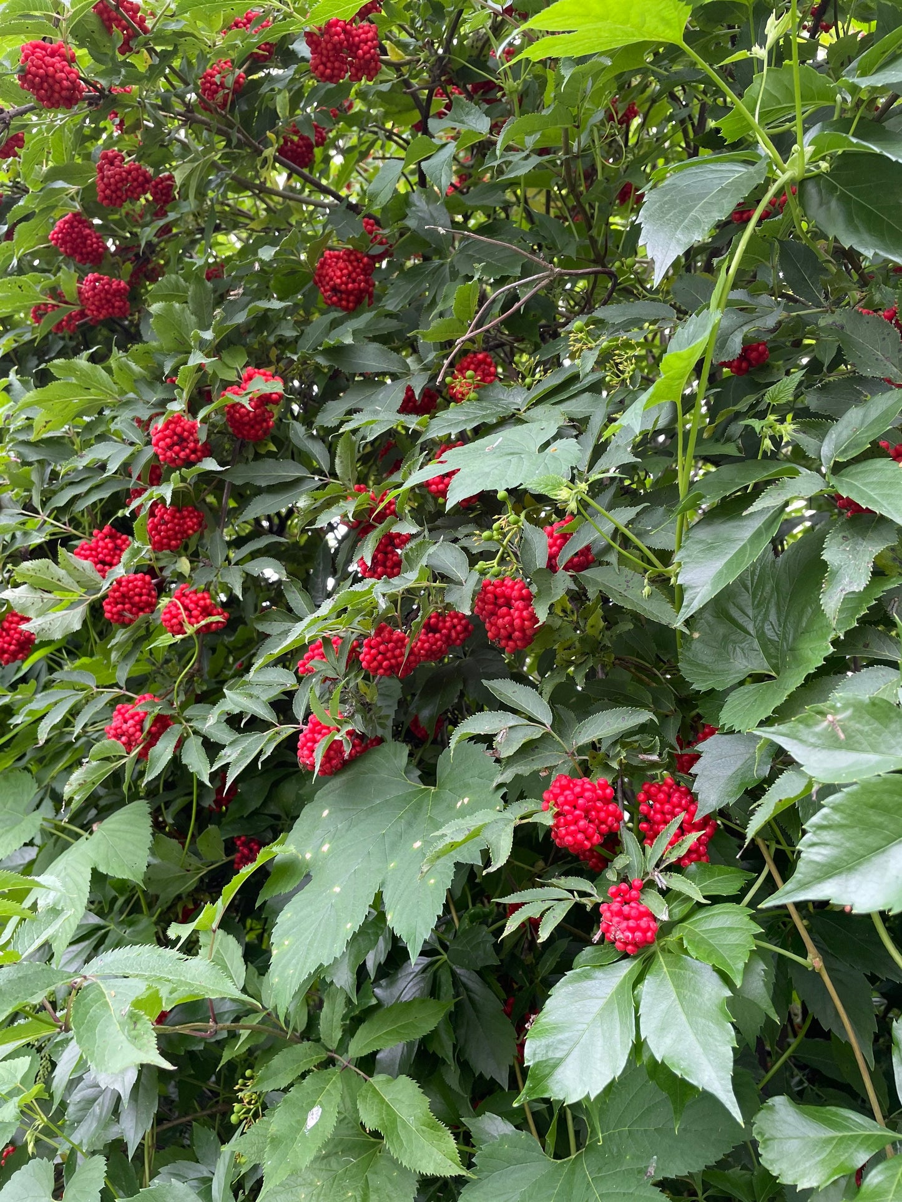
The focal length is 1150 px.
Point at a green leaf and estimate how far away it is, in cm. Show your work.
Location: (689, 1024)
Endpoints: (659, 951), (738, 1120)
Size in the image = sqrt((738 - 659)**2 + (1120 - 951)**2) = 187 px
Actual size ~ 8.5 cm
Distance = focal length * actual size / size in the image = 1150 * 8.5 / 187 = 52.3 cm
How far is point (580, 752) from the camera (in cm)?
68.7
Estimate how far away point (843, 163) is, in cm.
59.5
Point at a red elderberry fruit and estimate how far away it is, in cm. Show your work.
Location: (669, 809)
Endpoints: (643, 784), (707, 858)
Size in the image = sqrt((707 - 643)**2 + (858 - 784)**2) = 98 px
Actual size ~ 5.3 cm
Distance = focal length * actual size / size in the image = 1150 * 5.3 / 98 = 62.2 cm
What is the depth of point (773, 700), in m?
0.587
